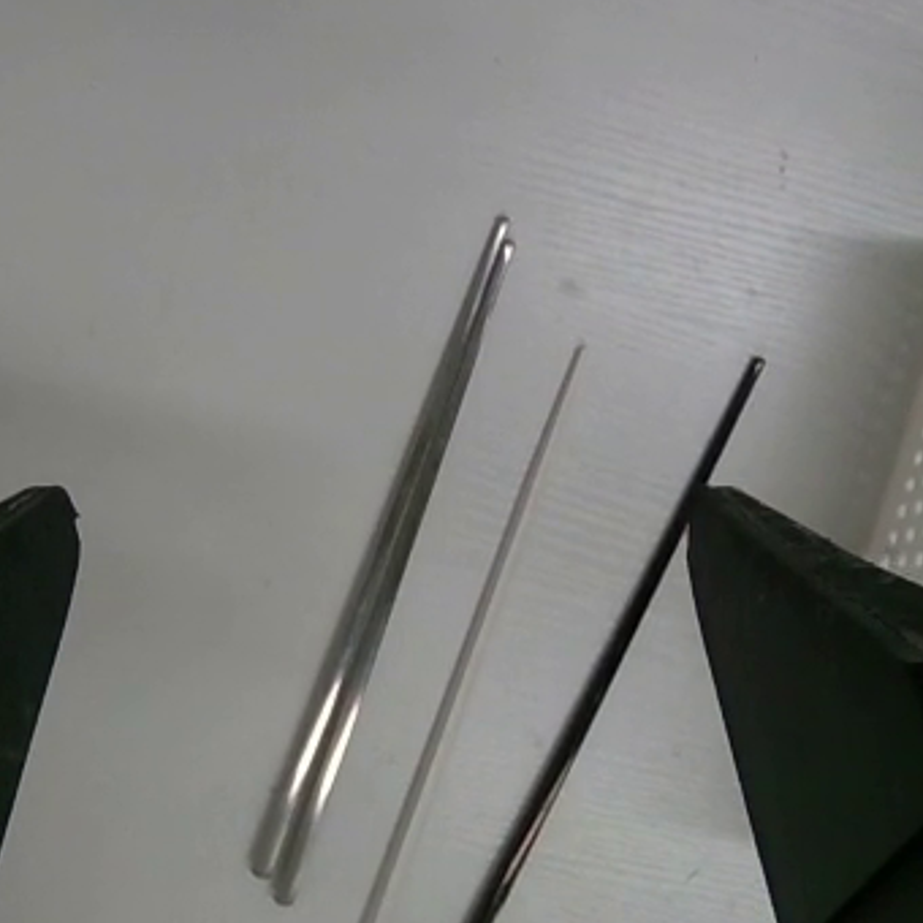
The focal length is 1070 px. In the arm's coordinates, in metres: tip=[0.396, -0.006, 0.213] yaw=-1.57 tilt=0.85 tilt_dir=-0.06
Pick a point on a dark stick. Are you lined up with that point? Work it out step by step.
Dark stick: pixel (500, 880)
Where the gripper would land if lowered straight down: (352, 422)
Error right in the picture ~ 0.050 m
Error up in the picture ~ -0.158 m
Picture right, in the arm's axes = (cos(yaw), sin(yaw)) = (cos(-1.57), sin(-1.57)) = (0.001, -1.000)
Picture up, in the arm's axes = (-sin(yaw), cos(yaw)) = (1.000, 0.001)
Move = error right * picture right + error up * picture up = 0.050 * (0.001, -1.000) + (-0.158) * (1.000, 0.001) = (-0.158, -0.050) m
Goal = tip + move = (0.396, -0.006) + (-0.158, -0.050) = (0.238, -0.056) m
Distance to move = sqrt((-0.158)**2 + (-0.050)**2) = 0.166 m
Lined up (within 0.02 m)? 0.166 >= 0.02, so no
